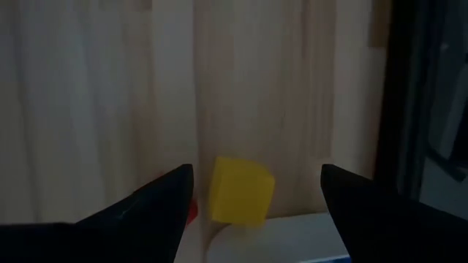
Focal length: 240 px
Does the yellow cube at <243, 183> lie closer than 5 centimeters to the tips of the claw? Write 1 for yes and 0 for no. 1
